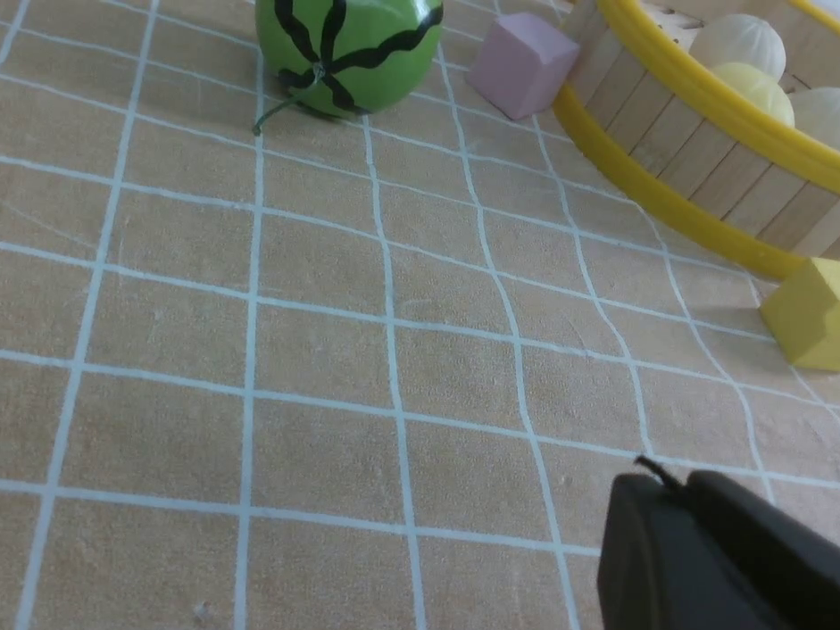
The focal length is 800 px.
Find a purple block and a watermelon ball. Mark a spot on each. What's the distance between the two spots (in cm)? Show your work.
Purple block: at (527, 56), depth ≈ 38.4 cm
Watermelon ball: at (348, 50), depth ≈ 29.7 cm
Gap in the image plane ≈ 8.8 cm
Depth gap = 38.4 − 29.7 = 8.7 cm
Straight-line distance = √(gap in the image plane² + depth gap²) = √(8.8² + 8.7²) = 12.4 cm
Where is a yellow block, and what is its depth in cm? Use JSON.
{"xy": [828, 313], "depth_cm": 34.0}
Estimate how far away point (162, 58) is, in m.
0.33
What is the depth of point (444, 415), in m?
0.26
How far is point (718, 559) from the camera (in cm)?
9.3
